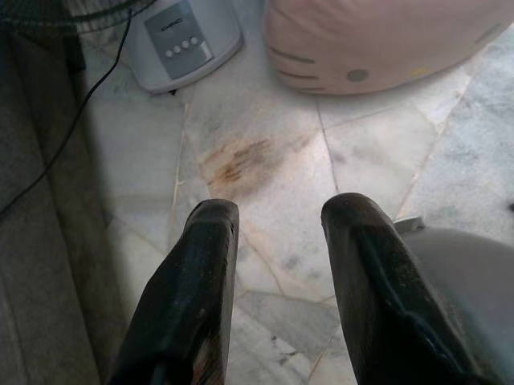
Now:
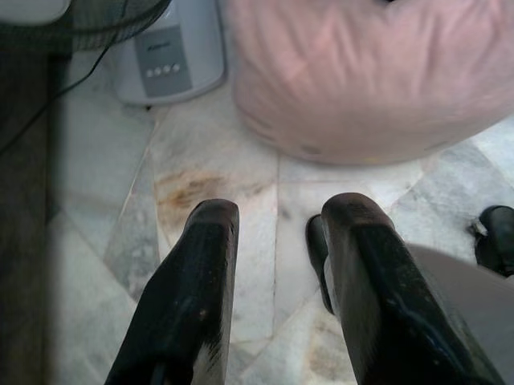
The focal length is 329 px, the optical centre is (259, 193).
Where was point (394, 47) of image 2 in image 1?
out of view
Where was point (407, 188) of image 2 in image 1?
[457, 97]
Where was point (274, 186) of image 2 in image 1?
[320, 134]
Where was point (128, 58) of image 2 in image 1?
[142, 46]
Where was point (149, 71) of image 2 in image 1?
[168, 52]
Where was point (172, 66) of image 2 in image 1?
[190, 41]
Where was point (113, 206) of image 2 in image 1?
[164, 198]
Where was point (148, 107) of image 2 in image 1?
[172, 92]
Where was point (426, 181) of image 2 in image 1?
[475, 85]
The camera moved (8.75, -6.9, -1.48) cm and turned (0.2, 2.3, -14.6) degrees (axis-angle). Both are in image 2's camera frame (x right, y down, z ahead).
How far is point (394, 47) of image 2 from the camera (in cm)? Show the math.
Same point in image 1: out of view, so can't triangulate
Depth by eye ≈ 34.3 cm
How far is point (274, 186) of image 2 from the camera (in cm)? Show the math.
Same point in image 1: (320, 134)
Lens distortion: small
Without the rotation = (320, 134) rotated by (-0.2, -2.3, 14.6) degrees = (319, 151)
Parallax in x = 319 - 274 = 45 px
Pixels from centre = 319 - 259 = 60 px
Depth = (focal length × move right - pixels from centre × move ahead) / parallax = (329 × 8.75 - 60 × (-1.48)) / 45 = (2878.75 - (-88.8)) / 45 = 2967.55 / 45 = 65.9 cm
